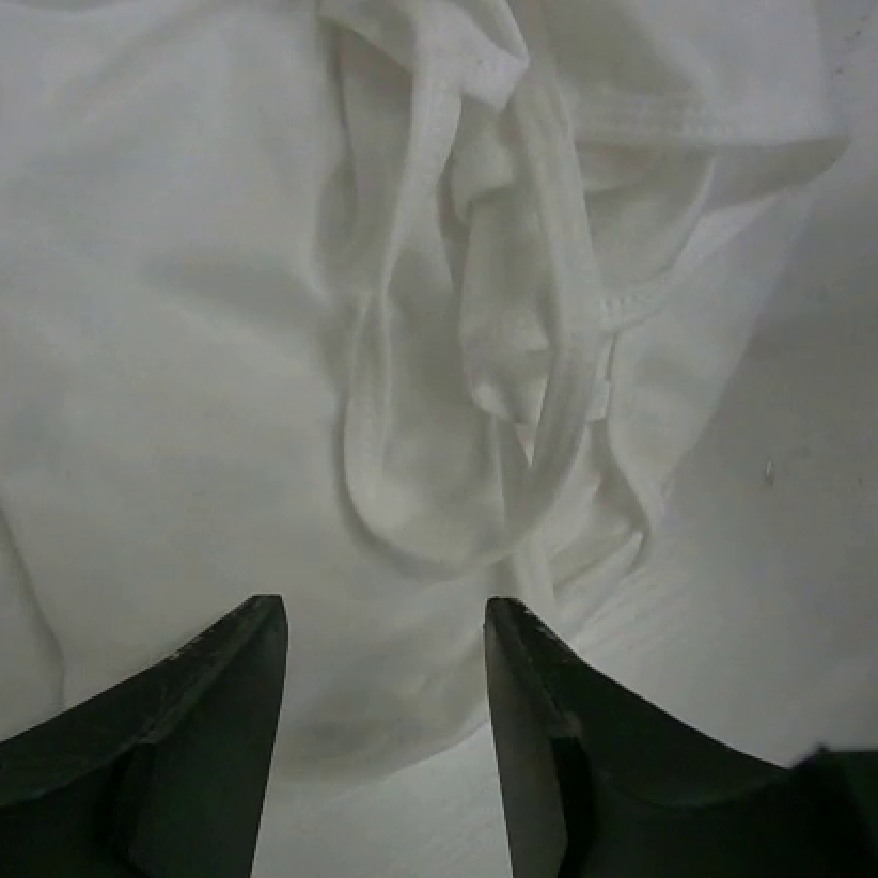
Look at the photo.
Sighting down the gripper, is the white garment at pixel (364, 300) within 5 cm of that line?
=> yes
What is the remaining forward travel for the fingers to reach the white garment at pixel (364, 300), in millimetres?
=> 64
